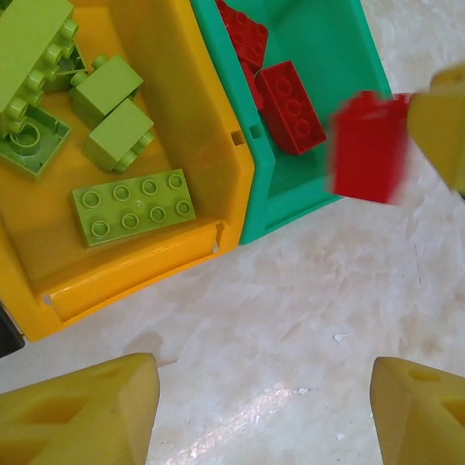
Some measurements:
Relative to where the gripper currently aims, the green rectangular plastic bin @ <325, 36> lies 41 millimeters right and 81 millimeters up.
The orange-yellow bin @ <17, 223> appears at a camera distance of 200 millimeters.
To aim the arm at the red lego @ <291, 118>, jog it 19 millimeters right and 27 millimeters up.
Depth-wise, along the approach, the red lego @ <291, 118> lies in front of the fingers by 218 millimeters.
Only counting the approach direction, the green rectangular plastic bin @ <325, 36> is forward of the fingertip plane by 228 millimeters.
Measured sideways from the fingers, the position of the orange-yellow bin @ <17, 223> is 131 millimeters left.
